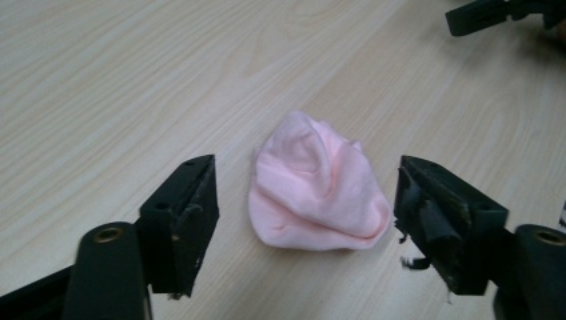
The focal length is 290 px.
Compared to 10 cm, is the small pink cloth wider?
No.
